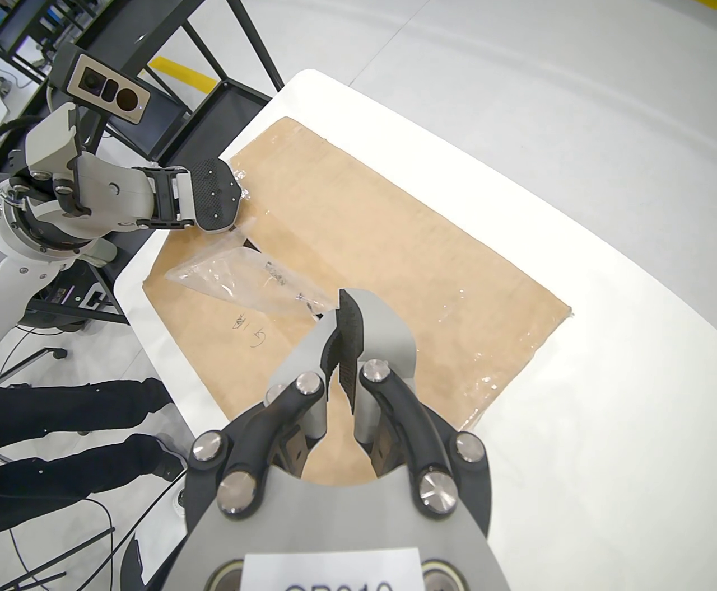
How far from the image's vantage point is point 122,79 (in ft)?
0.660

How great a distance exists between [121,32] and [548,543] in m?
1.129

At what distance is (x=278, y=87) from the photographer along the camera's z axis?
66.9cm

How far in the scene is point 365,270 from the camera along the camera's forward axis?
7.93 inches

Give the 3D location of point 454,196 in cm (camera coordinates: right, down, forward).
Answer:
(15.0, -14.2, 37.1)

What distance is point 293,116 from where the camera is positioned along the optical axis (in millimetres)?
481

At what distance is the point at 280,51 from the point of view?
136.4cm

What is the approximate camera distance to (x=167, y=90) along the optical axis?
54.23 inches

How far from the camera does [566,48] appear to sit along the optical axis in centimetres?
95.9

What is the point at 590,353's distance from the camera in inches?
11.60

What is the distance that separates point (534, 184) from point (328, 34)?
128.7cm

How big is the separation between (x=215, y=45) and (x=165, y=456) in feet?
7.218

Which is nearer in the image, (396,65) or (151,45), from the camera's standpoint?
(151,45)

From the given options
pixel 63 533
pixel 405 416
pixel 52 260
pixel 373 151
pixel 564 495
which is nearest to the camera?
pixel 405 416

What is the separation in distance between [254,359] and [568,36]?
169.9cm

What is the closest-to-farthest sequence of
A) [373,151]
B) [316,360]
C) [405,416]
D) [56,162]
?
[405,416]
[316,360]
[56,162]
[373,151]

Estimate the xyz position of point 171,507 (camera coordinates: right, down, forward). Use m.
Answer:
(-0.430, 0.512, 0.657)

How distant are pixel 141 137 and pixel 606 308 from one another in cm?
192.8

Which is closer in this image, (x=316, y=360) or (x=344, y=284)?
(x=316, y=360)

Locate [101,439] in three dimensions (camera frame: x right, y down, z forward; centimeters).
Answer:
(-109.1, 61.8, 117.9)

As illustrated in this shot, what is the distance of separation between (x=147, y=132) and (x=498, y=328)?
1.866 metres

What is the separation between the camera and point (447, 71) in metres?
1.076

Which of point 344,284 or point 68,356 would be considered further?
point 68,356
